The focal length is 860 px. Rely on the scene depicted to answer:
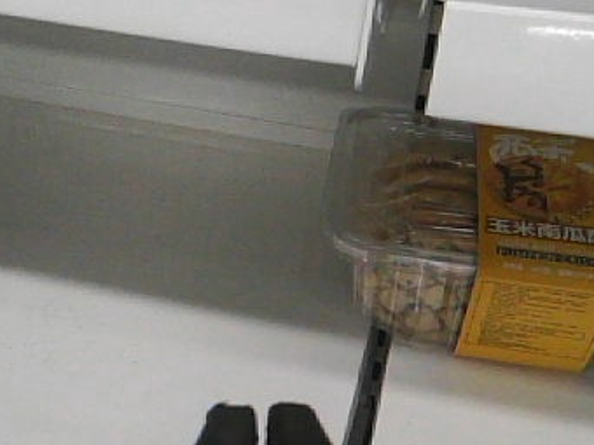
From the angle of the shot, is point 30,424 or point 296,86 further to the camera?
point 296,86

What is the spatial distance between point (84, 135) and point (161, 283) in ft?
0.649

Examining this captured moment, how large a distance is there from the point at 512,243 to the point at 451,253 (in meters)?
0.032

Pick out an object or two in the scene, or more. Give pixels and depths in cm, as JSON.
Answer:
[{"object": "biscuit box", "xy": [542, 252], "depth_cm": 45.6}]

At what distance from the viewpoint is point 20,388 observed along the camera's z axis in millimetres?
492

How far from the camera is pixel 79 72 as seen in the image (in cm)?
71.6

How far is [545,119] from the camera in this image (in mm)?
217

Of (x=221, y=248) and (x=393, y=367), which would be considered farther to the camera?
(x=221, y=248)

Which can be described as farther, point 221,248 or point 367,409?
point 221,248

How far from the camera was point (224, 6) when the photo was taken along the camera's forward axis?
0.250 meters

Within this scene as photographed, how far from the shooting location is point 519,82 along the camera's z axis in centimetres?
21.5

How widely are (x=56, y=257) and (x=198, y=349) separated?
13.4 cm

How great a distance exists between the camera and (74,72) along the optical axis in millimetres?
717

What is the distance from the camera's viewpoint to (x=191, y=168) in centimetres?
67.2

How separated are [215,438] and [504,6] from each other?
14.7cm

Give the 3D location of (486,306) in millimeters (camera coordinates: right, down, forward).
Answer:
(102, 45, 469)

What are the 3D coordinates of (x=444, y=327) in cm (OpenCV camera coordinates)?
(8.4, 6.0, 49.8)

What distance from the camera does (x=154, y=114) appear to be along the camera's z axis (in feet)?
2.358
